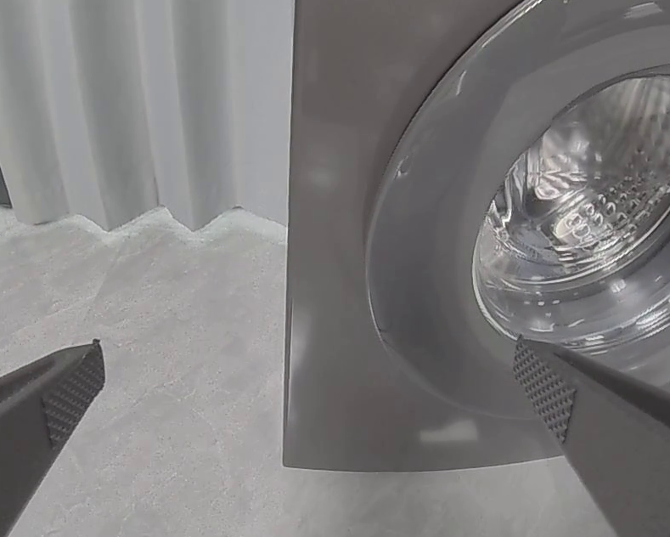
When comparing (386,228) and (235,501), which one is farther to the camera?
(235,501)

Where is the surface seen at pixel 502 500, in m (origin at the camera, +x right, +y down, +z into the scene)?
(0.244, 0.354, 0.639)

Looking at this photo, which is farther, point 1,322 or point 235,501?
point 1,322

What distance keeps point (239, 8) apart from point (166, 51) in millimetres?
168

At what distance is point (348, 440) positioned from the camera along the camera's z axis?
582 millimetres

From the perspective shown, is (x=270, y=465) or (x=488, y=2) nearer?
(x=488, y=2)

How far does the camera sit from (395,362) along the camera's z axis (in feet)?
1.53

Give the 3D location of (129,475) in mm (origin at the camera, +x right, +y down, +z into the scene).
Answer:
(-287, 319, 615)

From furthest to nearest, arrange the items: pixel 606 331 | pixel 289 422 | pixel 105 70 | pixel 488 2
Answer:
pixel 105 70 → pixel 289 422 → pixel 606 331 → pixel 488 2

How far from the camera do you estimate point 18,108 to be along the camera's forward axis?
77.2 centimetres

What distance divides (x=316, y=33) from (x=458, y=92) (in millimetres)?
97

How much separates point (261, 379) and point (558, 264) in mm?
504

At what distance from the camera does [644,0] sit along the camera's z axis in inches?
8.40

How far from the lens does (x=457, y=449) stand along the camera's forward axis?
2.027 feet

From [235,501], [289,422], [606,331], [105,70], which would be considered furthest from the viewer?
[105,70]

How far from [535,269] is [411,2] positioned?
34.9 cm

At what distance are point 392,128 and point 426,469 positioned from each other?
54.8 centimetres

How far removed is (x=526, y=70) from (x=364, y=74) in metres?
0.10

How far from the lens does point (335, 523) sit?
60.7cm

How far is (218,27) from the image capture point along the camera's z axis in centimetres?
74.5

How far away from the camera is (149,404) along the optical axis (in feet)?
2.32

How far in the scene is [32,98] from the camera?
0.78 metres

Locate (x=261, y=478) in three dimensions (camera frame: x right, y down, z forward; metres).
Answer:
(-0.100, 0.310, 0.644)
